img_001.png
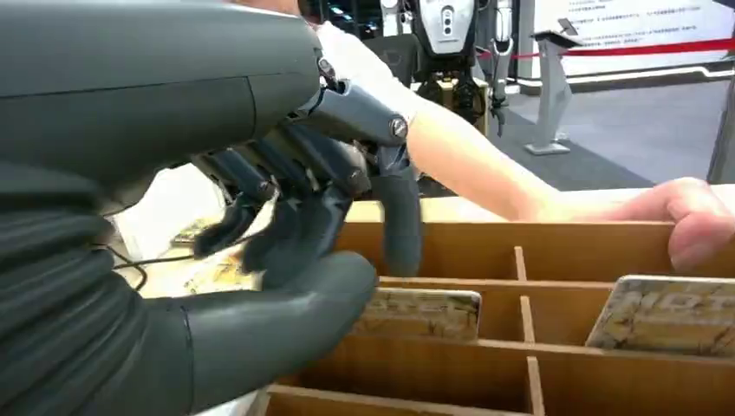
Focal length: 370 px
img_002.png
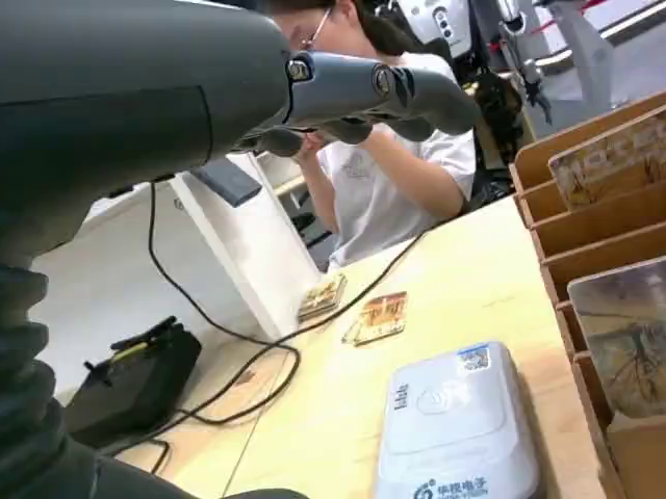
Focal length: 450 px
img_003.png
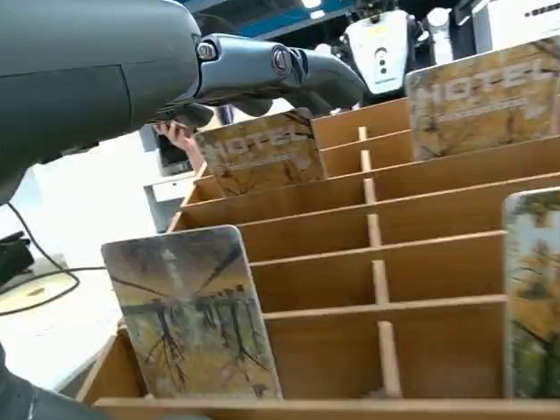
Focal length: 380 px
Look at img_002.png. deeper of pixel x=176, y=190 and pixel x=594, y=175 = pixel x=176, y=190
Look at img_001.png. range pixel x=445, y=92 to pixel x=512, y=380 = 1.68 metres
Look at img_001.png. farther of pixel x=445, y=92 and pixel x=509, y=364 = pixel x=445, y=92
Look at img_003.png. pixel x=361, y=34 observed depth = 1.59 metres
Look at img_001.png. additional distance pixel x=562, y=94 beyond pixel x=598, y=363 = 2.29 metres
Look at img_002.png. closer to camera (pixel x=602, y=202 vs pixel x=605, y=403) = pixel x=605, y=403
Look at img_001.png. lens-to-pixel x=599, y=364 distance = 0.12 metres
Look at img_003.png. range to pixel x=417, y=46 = 1.64 metres
